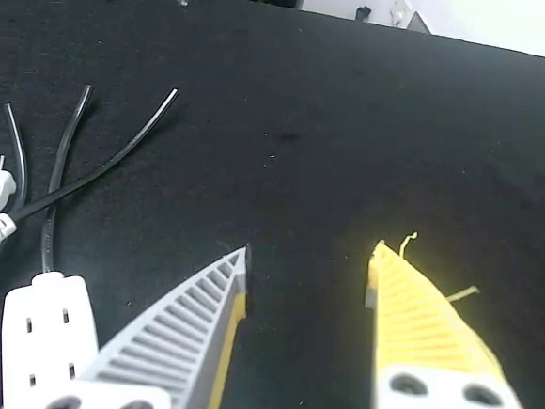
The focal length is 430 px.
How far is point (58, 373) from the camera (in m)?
0.157
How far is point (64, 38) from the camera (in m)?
0.316
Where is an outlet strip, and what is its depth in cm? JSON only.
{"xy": [42, 335], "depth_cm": 16.4}
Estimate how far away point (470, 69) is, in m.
0.427
